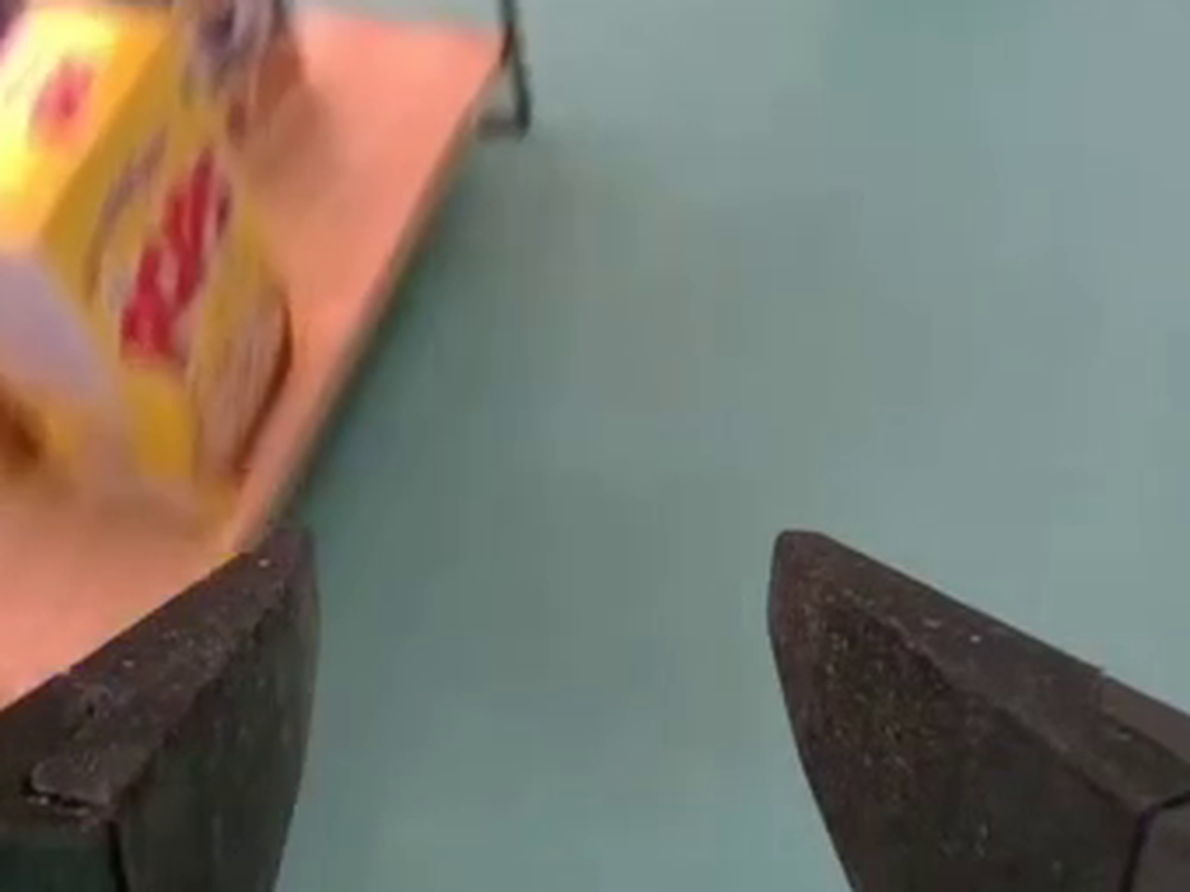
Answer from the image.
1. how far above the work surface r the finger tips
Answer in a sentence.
The drop is 21.2 cm.
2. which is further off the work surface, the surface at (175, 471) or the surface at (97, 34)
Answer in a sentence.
The surface at (97, 34) is higher.
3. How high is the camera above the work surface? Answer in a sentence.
It's 31.2 cm up.
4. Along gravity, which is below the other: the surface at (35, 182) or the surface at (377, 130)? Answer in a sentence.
The surface at (377, 130) is lower.
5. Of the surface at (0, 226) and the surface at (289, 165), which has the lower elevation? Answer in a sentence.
The surface at (289, 165) is lower.
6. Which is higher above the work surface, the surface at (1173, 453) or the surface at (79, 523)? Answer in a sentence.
It's the surface at (79, 523).
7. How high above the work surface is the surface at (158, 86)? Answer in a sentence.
Its height is 15.9 cm.
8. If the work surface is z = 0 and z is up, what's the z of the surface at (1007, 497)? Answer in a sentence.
Its height is 0.0 cm.
